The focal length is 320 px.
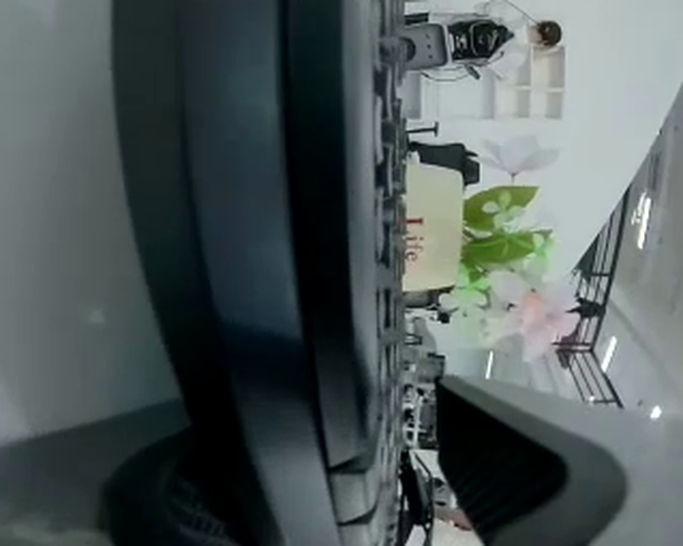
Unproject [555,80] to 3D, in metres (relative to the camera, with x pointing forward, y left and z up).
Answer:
(2.179, -1.902, 1.650)

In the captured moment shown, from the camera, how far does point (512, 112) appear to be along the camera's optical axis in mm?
2435

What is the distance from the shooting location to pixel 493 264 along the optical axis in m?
0.252

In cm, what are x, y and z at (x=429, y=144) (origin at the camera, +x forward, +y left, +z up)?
(274.0, -81.1, 117.2)

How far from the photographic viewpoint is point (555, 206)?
2.747 meters

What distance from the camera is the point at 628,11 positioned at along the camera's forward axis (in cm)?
167.0

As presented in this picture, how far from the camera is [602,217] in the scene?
264.2cm

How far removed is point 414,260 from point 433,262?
0.057 ft

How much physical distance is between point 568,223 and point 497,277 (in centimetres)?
338.2

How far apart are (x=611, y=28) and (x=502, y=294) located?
3.505m

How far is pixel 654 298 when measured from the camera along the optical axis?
5.037m

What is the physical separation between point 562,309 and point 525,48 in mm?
3016

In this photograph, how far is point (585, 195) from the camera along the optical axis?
8.536ft

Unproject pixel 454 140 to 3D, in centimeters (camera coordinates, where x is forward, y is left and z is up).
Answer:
(272.6, -106.3, 122.2)

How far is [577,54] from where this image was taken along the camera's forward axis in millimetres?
2026

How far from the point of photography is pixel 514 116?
2.454 m

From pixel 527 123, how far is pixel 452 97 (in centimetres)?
73.9

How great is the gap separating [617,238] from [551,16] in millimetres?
3413
